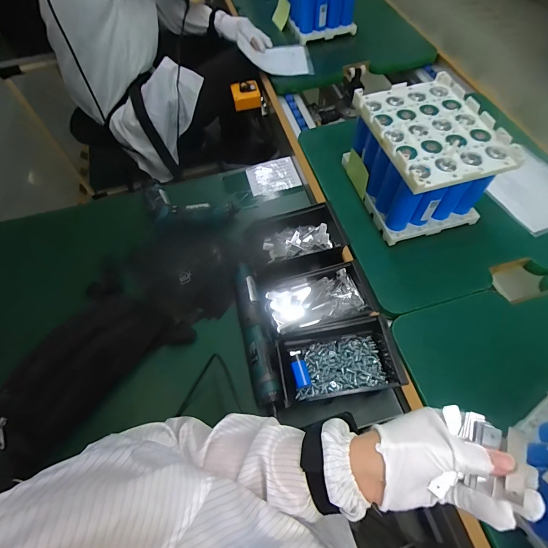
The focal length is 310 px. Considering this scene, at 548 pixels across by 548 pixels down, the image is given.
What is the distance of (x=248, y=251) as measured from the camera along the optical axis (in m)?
0.616

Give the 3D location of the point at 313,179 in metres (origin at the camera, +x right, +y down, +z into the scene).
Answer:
(0.086, -0.205, 0.683)

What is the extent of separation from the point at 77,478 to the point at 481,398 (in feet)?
2.373

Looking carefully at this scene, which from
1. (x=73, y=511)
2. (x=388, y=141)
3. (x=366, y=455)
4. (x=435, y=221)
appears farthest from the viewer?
(x=435, y=221)

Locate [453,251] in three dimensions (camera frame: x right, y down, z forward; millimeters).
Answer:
(353, -43, 617)

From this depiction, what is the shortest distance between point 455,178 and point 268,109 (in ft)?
2.013

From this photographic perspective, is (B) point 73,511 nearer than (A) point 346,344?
Yes

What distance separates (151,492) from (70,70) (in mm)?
1085

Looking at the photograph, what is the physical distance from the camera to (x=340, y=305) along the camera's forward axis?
52.1 cm

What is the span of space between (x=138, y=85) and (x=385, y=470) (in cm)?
104.7

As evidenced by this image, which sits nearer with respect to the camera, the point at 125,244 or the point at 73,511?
the point at 73,511

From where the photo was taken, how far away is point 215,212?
0.655 m

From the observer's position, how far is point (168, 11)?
3.093ft

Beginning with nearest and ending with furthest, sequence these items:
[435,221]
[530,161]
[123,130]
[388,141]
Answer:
[388,141] < [435,221] < [530,161] < [123,130]

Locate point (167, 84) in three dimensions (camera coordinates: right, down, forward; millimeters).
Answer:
(-294, -524, 869)

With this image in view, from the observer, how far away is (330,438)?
0.292 metres

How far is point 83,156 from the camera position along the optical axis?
1680 mm

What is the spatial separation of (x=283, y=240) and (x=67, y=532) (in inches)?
20.11

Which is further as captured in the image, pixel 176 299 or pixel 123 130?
pixel 123 130

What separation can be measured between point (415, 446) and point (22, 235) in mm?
844

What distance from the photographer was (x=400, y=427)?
289 mm

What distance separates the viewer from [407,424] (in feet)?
0.955

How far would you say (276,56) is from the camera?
94.8cm
